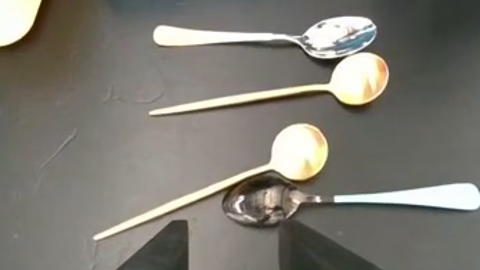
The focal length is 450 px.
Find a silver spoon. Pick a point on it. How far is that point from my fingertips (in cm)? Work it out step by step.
Where the fingertips would meet: pixel (232, 238), depth ≈ 11.0 cm
Silver spoon: pixel (339, 36), depth ≈ 33.0 cm
Forward = object depth - fingertip depth = 33.0 - 11.0 = 22.0 cm
Right of the fingertips ≈ 10.0 cm
Down from the fingertips ≈ -11.0 cm
Straight-line distance = sqrt(forward^2 + right^2 + down^2) = sqrt(22.0^2 + 10.0^2 + (-11.0)^2) = 26.6 cm
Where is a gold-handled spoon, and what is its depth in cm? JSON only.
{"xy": [299, 154], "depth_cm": 30.4}
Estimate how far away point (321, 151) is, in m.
0.301
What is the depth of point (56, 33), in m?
0.386
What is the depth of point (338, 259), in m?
0.082
